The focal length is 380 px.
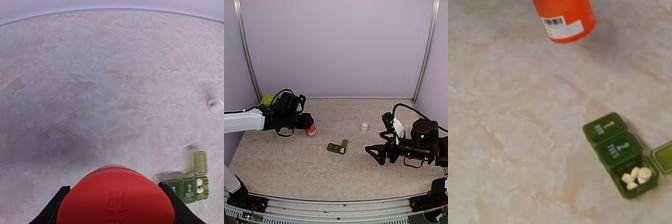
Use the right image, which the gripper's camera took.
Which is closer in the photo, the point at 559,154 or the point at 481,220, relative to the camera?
the point at 481,220

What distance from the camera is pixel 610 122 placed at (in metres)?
0.380

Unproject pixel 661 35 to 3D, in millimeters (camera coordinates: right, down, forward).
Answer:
(134, -102, 489)

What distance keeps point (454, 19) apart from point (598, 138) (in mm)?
360

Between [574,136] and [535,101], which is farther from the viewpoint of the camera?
[535,101]

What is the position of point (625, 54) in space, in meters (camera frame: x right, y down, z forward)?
(0.084, -0.073, 0.476)

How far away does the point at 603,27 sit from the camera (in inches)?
20.48

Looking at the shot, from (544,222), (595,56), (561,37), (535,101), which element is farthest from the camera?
(595,56)

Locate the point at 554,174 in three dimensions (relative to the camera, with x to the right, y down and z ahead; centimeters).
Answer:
(-0.6, 6.3, 38.2)

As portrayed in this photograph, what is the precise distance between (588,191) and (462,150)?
152 millimetres

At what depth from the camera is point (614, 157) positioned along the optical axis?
13.92 inches

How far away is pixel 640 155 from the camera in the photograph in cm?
35.2

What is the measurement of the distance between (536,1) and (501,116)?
14.6cm

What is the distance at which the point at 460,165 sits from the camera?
1.345 feet

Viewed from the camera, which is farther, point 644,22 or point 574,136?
point 644,22

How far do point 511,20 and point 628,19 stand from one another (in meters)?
0.178

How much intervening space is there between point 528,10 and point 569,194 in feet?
1.065

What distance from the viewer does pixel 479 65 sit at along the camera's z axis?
0.512 metres

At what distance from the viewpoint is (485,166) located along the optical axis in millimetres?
403

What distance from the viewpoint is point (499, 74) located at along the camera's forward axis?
1.624 feet

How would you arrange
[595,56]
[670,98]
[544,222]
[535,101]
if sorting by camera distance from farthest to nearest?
[595,56]
[535,101]
[670,98]
[544,222]

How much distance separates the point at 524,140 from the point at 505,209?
0.084 meters

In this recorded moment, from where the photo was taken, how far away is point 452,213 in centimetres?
37.3
